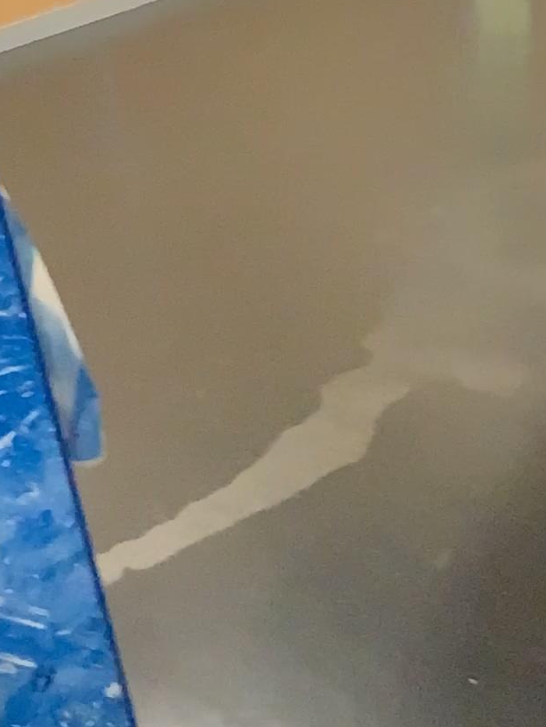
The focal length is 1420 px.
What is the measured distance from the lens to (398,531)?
2199mm

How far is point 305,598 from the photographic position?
2.10 metres

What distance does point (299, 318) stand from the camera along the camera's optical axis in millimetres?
2799

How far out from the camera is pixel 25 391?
5.46ft

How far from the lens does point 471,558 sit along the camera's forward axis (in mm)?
2121

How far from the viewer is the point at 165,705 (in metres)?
1.95

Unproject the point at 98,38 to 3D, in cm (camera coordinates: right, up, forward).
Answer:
(-56, 104, 448)

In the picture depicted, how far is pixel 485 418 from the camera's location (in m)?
2.43

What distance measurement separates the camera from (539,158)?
3.29 metres

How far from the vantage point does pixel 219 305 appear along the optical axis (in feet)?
9.44
